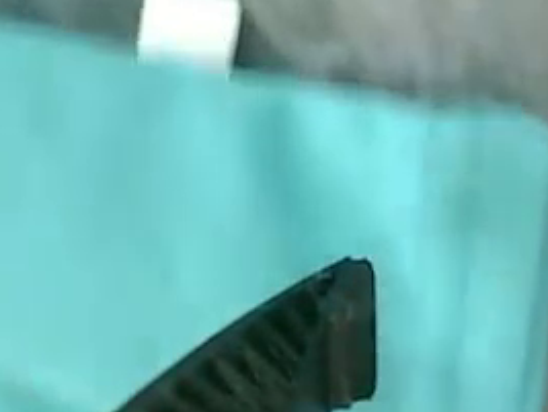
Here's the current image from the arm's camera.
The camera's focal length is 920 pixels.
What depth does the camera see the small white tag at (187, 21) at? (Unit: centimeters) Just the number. 13.9
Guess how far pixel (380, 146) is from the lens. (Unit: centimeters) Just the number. 14.0
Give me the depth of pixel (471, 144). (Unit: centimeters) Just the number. 13.8
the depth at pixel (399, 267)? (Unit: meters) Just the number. 0.147
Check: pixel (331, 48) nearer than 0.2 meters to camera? Yes
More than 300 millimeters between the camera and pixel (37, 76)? No
